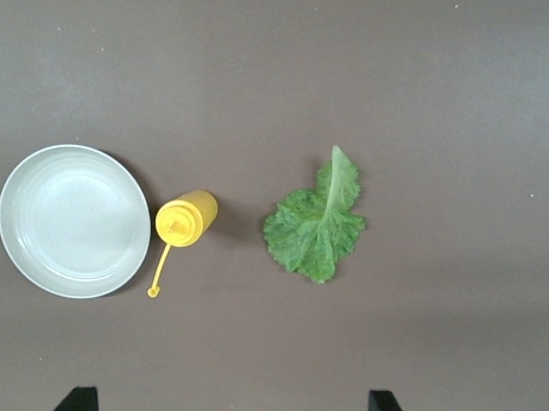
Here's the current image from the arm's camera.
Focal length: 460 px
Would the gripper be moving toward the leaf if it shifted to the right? yes
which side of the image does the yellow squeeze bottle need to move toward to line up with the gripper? right
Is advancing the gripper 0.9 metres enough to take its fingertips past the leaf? yes
